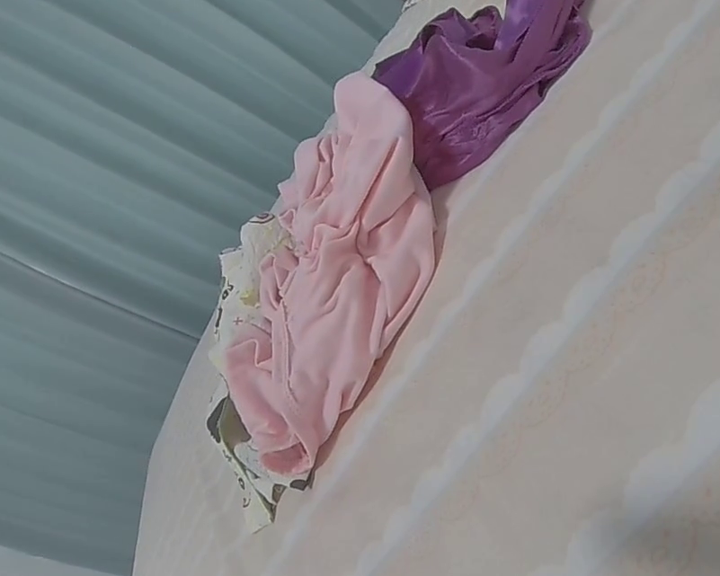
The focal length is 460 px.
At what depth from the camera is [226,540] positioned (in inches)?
17.78

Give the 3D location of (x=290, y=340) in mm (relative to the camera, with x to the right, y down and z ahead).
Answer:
(-48, 34, 329)

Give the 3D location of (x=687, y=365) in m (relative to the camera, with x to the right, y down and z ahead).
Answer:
(0.098, 0.021, 0.117)

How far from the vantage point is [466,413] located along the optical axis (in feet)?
0.669

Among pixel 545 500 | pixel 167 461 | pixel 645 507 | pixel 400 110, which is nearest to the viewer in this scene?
pixel 645 507

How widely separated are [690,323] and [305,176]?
32.3 centimetres

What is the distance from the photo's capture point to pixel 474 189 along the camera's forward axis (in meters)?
0.304

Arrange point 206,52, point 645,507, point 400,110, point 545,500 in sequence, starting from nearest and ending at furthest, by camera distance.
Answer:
point 645,507 → point 545,500 → point 400,110 → point 206,52

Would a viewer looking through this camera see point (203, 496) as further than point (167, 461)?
No

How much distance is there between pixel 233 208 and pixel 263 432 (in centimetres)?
141.5

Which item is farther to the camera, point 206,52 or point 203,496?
point 206,52

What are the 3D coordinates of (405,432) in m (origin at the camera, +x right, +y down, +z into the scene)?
(0.022, 0.076, 0.242)

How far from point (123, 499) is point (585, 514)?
8.130ft

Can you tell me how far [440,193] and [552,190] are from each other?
12.7 cm

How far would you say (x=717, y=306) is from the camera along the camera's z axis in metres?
0.116

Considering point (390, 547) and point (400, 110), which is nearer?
point (390, 547)

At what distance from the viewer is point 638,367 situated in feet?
0.437

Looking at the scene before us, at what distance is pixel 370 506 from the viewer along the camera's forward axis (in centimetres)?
24.1

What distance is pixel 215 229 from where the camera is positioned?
1663 millimetres

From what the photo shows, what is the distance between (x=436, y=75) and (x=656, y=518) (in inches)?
12.13

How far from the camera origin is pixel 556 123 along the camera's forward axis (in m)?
0.255

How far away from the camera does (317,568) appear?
0.266 metres

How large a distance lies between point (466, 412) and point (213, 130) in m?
1.524
